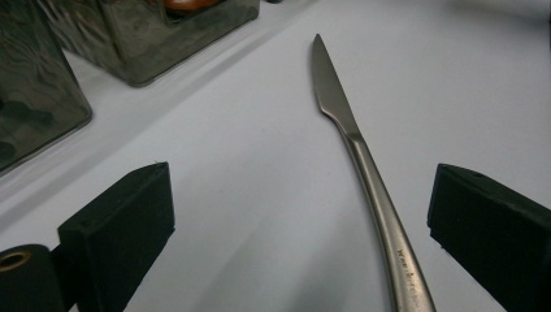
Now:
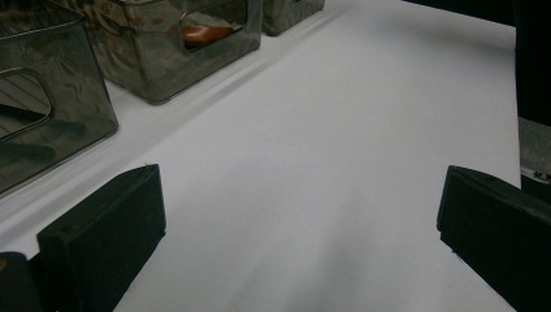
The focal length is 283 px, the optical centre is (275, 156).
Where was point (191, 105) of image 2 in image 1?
[179, 87]
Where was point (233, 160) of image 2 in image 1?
[226, 154]
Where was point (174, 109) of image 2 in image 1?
[159, 92]
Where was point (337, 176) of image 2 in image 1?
[345, 173]
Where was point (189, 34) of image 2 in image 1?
[175, 0]
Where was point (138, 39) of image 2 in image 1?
[107, 7]
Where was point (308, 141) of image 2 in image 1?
[313, 130]
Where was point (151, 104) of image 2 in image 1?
[132, 86]
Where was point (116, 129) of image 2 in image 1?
[90, 117]
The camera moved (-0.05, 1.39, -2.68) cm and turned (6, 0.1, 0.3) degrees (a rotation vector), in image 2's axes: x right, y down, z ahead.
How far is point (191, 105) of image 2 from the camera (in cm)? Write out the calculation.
In image 1: (179, 87)
Lens distortion: small
Without the rotation = (179, 87) rotated by (-6, -0.1, -0.3) degrees = (180, 118)
Parallax in y = 118 - 105 = 13 px
Pixels from centre = 118 - 156 = -38 px
Depth = (focal length × move down - pixels from centre × move ahead) / parallax = (283 × 1.39 - (-38) × (-2.68)) / 13 = (393.37 - 101.84) / 13 = 291.53 / 13 = 22.4 cm
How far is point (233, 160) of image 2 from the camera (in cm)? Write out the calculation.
In image 1: (226, 154)
Lens distortion: small
Without the rotation = (226, 154) rotated by (-6, -0.1, -0.3) degrees = (225, 184)
Parallax in y = 184 - 160 = 24 px
Pixels from centre = 184 - 156 = 28 px
Depth = (focal length × move down - pixels from centre × move ahead) / parallax = (283 × 1.39 - 28 × (-2.68)) / 24 = (393.37 - (-75.04)) / 24 = 468.41 / 24 = 19.5 cm
